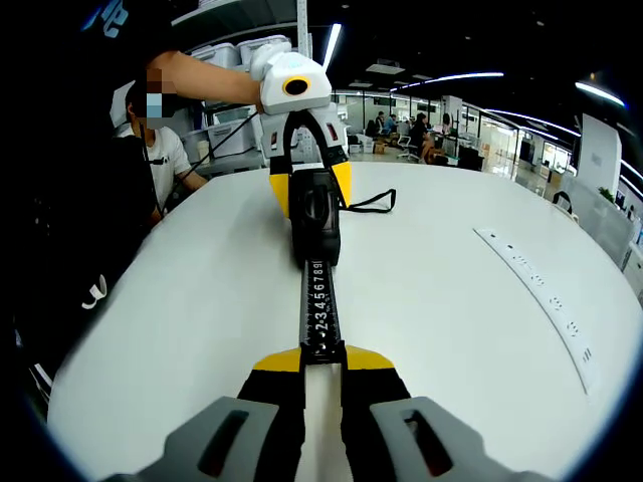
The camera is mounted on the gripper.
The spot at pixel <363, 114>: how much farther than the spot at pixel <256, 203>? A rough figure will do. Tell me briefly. That's about 185 inches.
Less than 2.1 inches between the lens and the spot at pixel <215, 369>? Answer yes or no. no
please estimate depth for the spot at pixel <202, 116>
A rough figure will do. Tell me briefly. 85 inches.
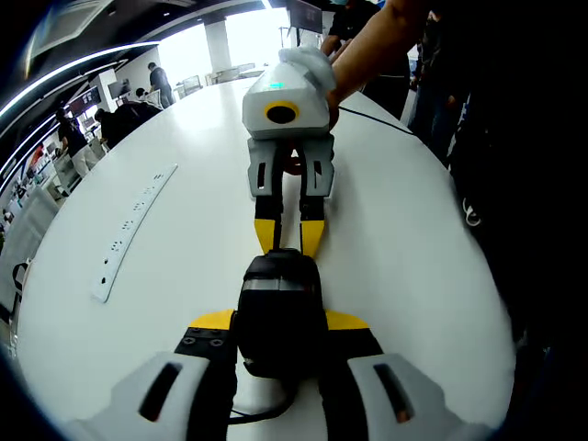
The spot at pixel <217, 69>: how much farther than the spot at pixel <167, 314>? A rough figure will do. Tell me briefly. That's about 140 inches.
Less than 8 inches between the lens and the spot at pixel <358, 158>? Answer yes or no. no
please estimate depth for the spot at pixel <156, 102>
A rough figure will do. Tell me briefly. 86 inches.
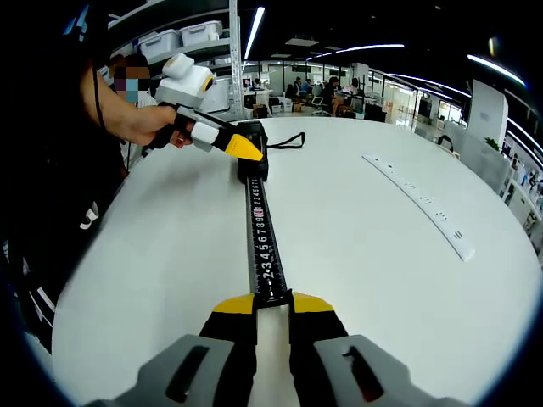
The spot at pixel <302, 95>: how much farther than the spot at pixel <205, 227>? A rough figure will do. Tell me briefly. That's about 181 inches.
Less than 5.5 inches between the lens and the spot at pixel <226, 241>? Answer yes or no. no
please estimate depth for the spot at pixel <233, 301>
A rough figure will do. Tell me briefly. 4 inches.
